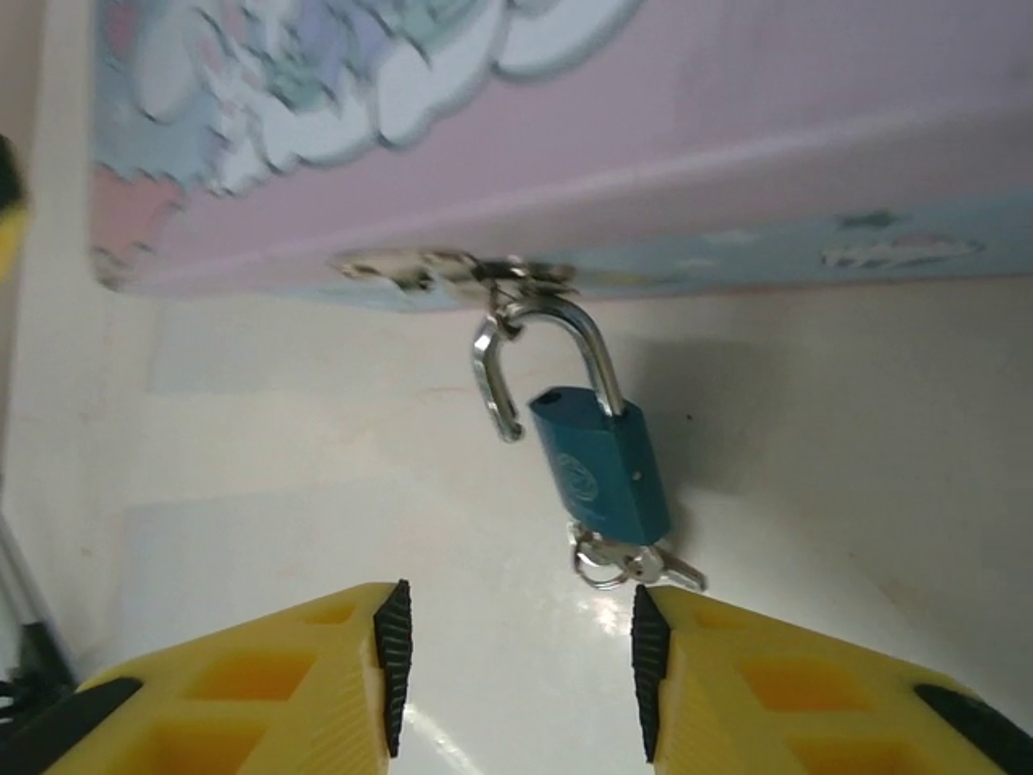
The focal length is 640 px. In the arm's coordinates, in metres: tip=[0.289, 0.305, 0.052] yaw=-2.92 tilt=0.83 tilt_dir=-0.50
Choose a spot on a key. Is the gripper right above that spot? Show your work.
Key: pixel (646, 565)
Spot straight below the gripper: (649, 566)
Offset right in the picture ~ 0.000 m
Offset up in the picture ~ 0.000 m
Picture right, in the arm's axes = (cos(yaw), sin(yaw)) = (cos(-2.92), sin(-2.92)) = (-0.976, -0.220)
Picture up, in the arm's axes = (-sin(yaw), cos(yaw)) = (0.220, -0.976)
Move = offset right * picture right + offset up * picture up = 0.000 * (-0.976, -0.220) + 0.000 * (0.220, -0.976) = (0.000, 0.000) m
Target = tip + move = (0.289, 0.305) + (0.000, 0.000) = (0.289, 0.305) m
Length of the move = sqrt(0.000**2 + 0.000**2) = 0.000 m
Lined up (within 0.02 m)? 0.000 < 0.02, so yes
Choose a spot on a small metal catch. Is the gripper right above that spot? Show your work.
Small metal catch: pixel (486, 272)
Spot straight below the gripper: (649, 566)
Offset right in the picture ~ 0.004 m
Offset up in the picture ~ 0.048 m
Picture right, in the arm's axes = (cos(yaw), sin(yaw)) = (cos(-2.92), sin(-2.92)) = (-0.976, -0.220)
Picture up, in the arm's axes = (-sin(yaw), cos(yaw)) = (0.220, -0.976)
Move = offset right * picture right + offset up * picture up = 0.004 * (-0.976, -0.220) + 0.048 * (0.220, -0.976) = (0.007, -0.048) m
Target = tip + move = (0.289, 0.305) + (0.007, -0.048) = (0.296, 0.257) m
Length of the move = sqrt(0.007**2 + (-0.048)**2) = 0.049 m
Lined up (within 0.02 m)? 0.049 >= 0.02, so no
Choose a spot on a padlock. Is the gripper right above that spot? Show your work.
Padlock: pixel (601, 469)
Spot straight below the gripper: (649, 566)
Offset right in the picture ~ 0.001 m
Offset up in the picture ~ 0.020 m
Picture right, in the arm's axes = (cos(yaw), sin(yaw)) = (cos(-2.92), sin(-2.92)) = (-0.976, -0.220)
Picture up, in the arm's axes = (-sin(yaw), cos(yaw)) = (0.220, -0.976)
Move = offset right * picture right + offset up * picture up = 0.001 * (-0.976, -0.220) + 0.020 * (0.220, -0.976) = (0.003, -0.020) m
Target = tip + move = (0.289, 0.305) + (0.003, -0.020) = (0.292, 0.285) m
Length of the move = sqrt(0.003**2 + (-0.020)**2) = 0.02022 m
Lined up (within 0.02 m)? 0.02022 >= 0.02, so no
